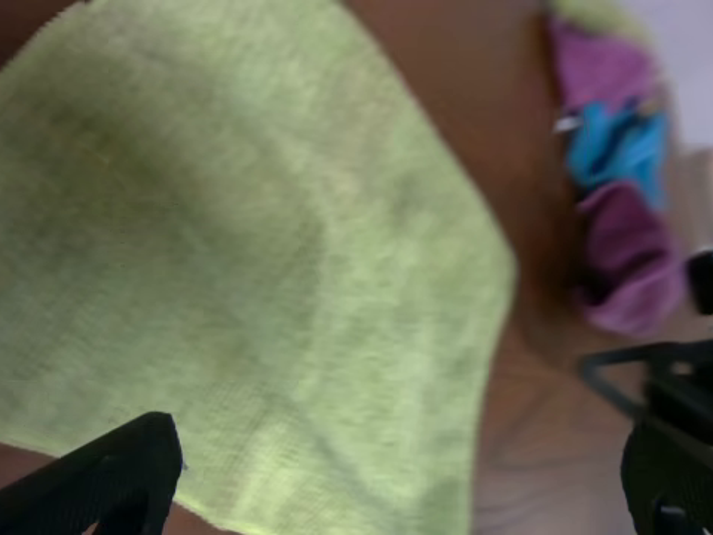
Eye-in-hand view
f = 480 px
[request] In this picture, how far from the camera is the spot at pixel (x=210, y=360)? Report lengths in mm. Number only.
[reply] 208
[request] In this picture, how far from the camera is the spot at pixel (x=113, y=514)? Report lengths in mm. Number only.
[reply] 82
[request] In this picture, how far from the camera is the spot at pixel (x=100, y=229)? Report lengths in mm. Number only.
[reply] 187
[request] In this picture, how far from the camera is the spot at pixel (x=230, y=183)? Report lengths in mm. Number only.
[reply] 226
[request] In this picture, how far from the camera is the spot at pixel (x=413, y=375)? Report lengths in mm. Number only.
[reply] 286
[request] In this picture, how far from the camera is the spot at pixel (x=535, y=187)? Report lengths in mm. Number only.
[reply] 430
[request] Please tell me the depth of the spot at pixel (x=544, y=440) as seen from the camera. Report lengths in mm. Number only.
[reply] 381
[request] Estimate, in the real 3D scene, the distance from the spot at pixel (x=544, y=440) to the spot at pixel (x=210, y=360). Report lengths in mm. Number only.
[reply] 294
